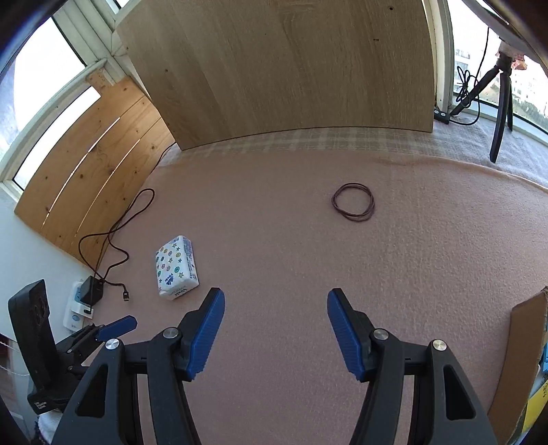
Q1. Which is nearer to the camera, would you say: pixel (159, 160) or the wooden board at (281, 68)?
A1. It's the wooden board at (281, 68).

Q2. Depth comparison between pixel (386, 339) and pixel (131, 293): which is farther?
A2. I'd go with pixel (131, 293).

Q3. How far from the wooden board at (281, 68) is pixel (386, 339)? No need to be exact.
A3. Somewhere around 0.36 m.

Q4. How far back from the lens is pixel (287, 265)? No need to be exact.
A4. Roughly 0.22 m.

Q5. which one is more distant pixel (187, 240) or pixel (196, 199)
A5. Pixel (196, 199) lies farther out.

